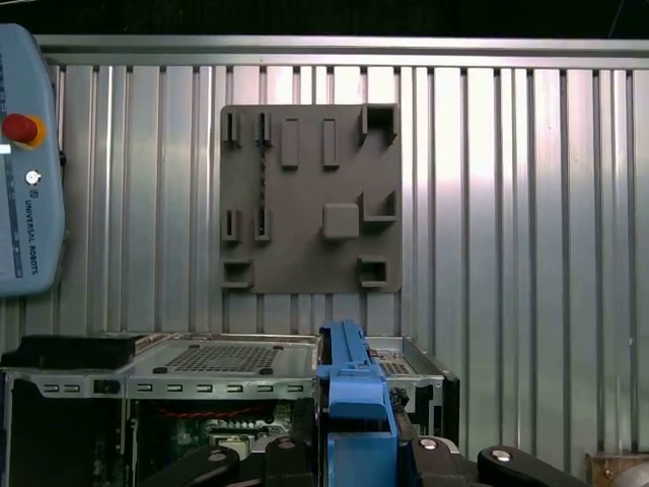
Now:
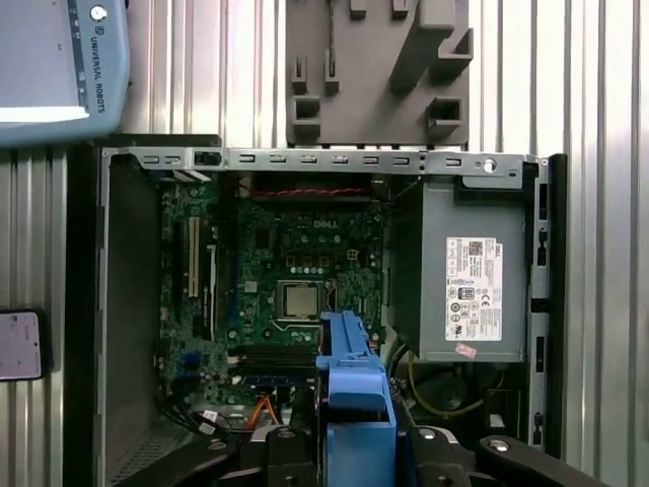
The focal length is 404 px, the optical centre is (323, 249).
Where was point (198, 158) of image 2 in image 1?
[97, 387]
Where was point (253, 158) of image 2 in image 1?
[150, 387]
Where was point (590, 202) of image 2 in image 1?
[523, 347]
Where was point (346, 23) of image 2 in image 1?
[278, 174]
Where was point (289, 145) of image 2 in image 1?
[223, 294]
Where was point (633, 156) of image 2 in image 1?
[565, 301]
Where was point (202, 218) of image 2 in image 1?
hidden
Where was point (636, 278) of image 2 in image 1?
[570, 422]
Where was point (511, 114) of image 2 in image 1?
[444, 260]
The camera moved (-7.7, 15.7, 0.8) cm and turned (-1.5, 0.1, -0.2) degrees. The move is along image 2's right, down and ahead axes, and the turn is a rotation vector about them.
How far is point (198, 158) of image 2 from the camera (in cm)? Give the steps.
Same point in image 1: (97, 387)
Lens distortion: small
Corrected for the turn = (97, 387) rotated by (1.5, -0.1, 0.2) degrees = (98, 375)
Disparity in y = 375 − 158 = 217 px
Pixels from centre = 375 − 249 = 126 px
Depth = (focal length × move down − pixels from centre × move ahead) / disparity = (404 × 15.7 − 126 × 0.8) / 217 = (6342.8 − 100.8) / 217 = 6242 / 217 = 28.8 cm
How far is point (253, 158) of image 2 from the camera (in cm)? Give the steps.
Same point in image 1: (150, 387)
Lens distortion: small
Corrected for the turn = (150, 387) rotated by (1.5, -0.1, 0.2) degrees = (150, 375)
Disparity in y = 375 − 158 = 217 px
Pixels from centre = 375 − 249 = 126 px
Depth = (focal length × move down − pixels from centre × move ahead) / disparity = (404 × 15.7 − 126 × 0.8) / 217 = (6342.8 − 100.8) / 217 = 6242 / 217 = 28.8 cm
